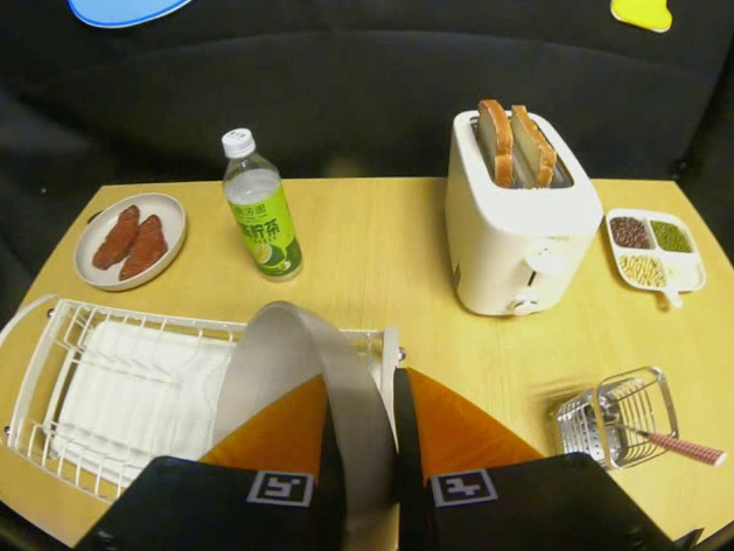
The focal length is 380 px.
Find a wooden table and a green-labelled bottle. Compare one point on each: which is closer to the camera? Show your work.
Wooden table: pixel (377, 252), depth ≈ 47.6 cm
Green-labelled bottle: pixel (263, 206), depth ≈ 35.5 cm
Compare the depths: 35.5 < 47.6
Closer to the camera: green-labelled bottle
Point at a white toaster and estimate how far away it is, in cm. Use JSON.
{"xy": [519, 230], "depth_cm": 29.3}
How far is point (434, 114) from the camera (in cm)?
58.8
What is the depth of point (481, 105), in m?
0.37
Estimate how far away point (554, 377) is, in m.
0.33
